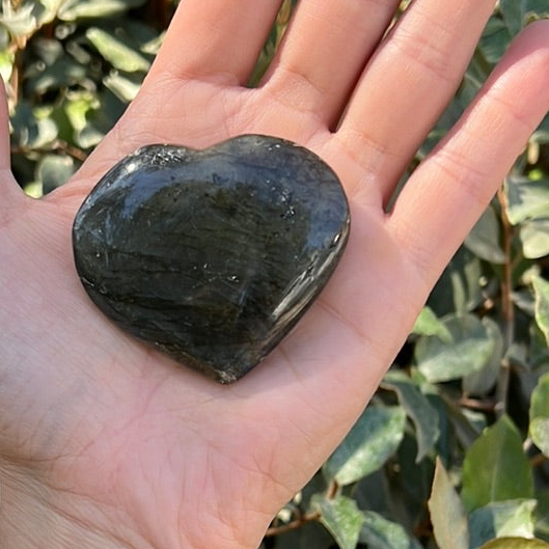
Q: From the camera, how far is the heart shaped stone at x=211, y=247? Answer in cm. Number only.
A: 31.3
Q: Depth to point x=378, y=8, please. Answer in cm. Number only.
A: 34.2
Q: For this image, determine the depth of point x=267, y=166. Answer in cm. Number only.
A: 31.6
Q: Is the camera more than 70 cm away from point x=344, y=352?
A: no
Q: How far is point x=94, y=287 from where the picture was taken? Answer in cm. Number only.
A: 30.8
